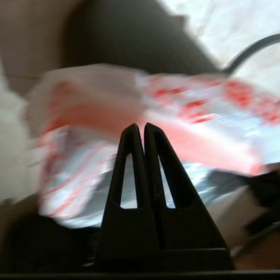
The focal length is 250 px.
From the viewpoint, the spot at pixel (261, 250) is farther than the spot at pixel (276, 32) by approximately 75.6 cm.
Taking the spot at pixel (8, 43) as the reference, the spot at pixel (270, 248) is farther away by 87.2 cm.
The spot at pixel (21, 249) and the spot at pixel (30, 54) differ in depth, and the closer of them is the spot at pixel (30, 54).
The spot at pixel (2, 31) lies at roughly 38.4 cm from the camera.
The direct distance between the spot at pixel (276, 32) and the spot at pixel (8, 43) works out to 52.8 cm.
